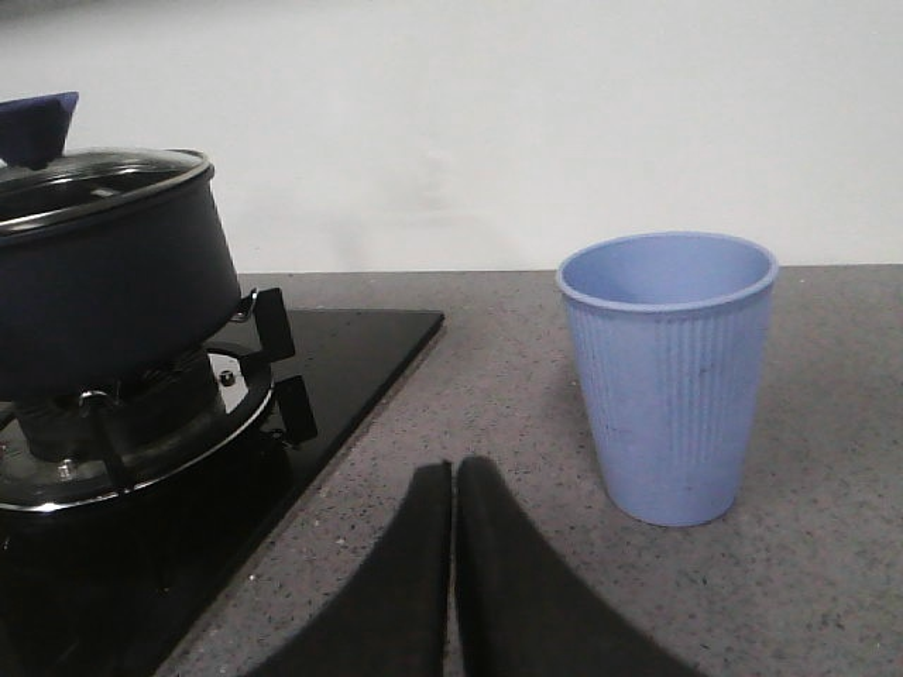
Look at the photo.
Tell me how wide the light blue ribbed cup is. In cm, please. Round it. Answer: 6
What's the biggest dimension of the light blue ribbed cup? In cm, please. Round it. Answer: 12
closer one? the light blue ribbed cup / the shiny lid Answer: light blue ribbed cup
